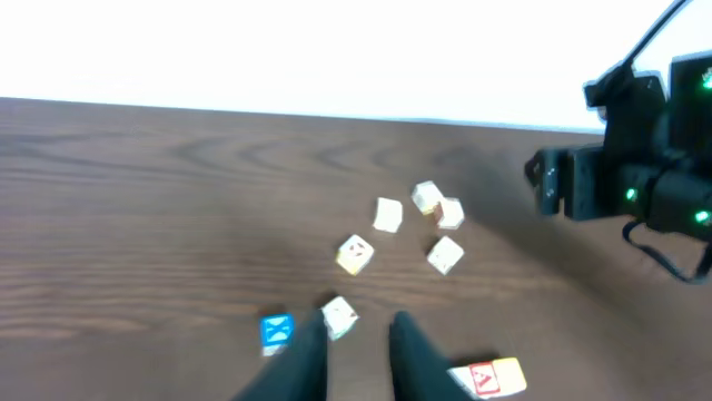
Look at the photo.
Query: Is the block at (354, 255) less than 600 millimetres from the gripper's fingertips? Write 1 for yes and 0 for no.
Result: 1
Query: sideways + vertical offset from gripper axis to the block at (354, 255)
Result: 5 millimetres to the left / 176 millimetres down
